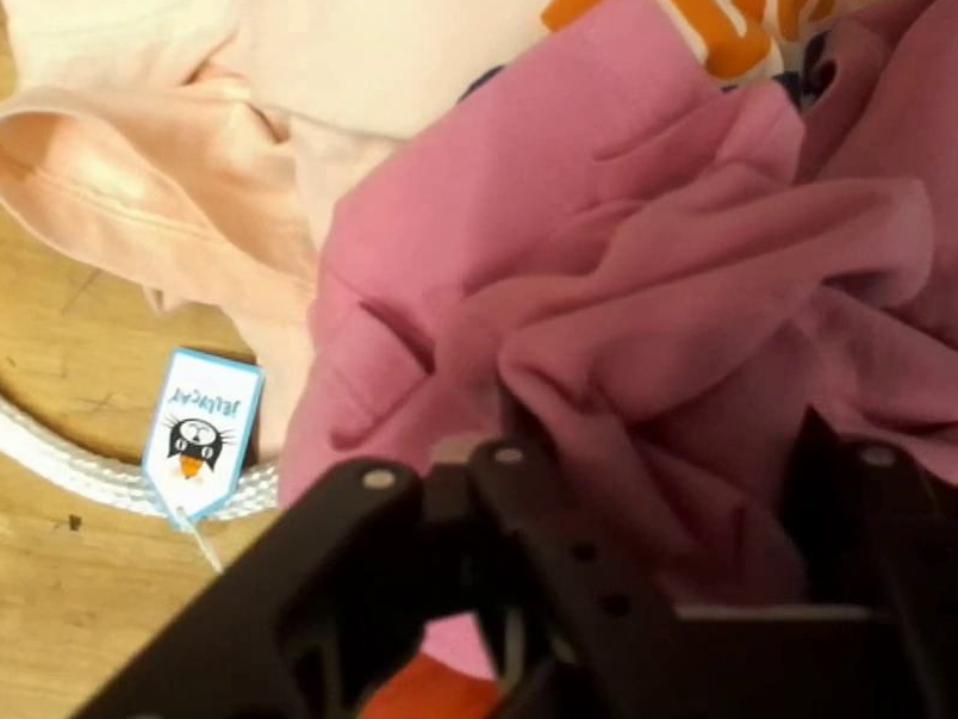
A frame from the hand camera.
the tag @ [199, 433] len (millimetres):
55
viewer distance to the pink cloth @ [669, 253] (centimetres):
14
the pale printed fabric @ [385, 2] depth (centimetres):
19
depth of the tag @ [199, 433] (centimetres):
27
